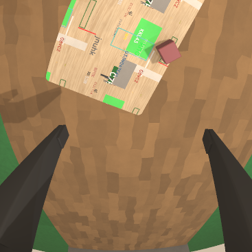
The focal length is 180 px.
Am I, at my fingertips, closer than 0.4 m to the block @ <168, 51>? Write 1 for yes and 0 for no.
1

